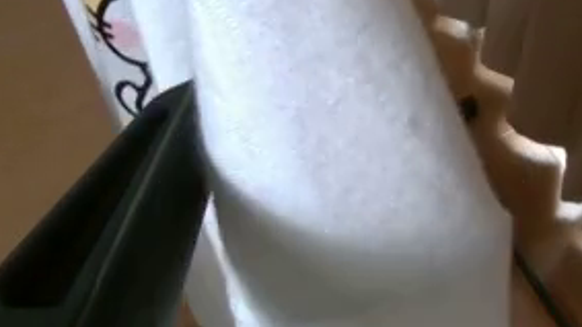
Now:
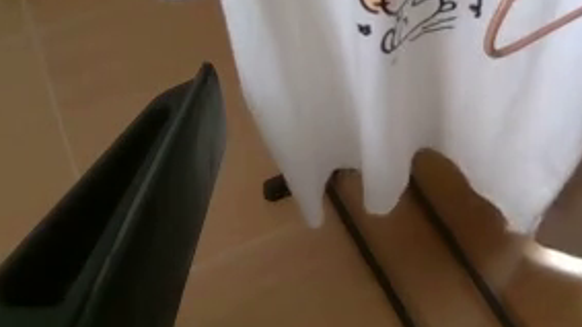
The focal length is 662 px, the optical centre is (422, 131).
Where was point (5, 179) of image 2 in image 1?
[60, 156]
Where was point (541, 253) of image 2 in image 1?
out of view
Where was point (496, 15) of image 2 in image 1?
out of view
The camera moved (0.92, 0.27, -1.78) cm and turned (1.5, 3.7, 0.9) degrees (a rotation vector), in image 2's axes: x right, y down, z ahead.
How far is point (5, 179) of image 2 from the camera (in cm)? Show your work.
Same point in image 1: (60, 156)
Lens distortion: too large to triangulate
Depth by eye ~ 138.0 cm
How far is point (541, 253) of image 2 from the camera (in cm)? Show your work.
Same point in image 1: out of view, so can't triangulate
Depth by eye ~ 141.2 cm
